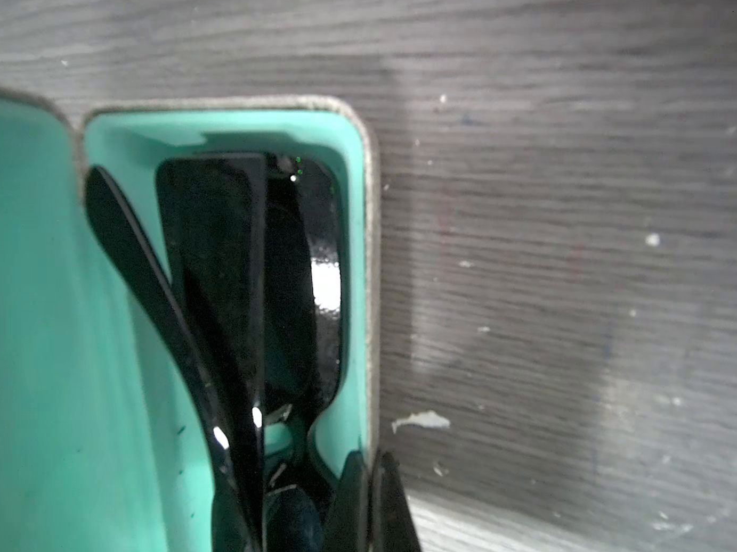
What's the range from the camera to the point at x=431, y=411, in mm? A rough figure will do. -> 93 millimeters.
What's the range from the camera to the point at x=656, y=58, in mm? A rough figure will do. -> 59 millimeters.
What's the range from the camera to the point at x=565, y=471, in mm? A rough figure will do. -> 85 millimeters.
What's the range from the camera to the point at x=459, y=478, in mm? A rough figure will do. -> 96 millimeters.
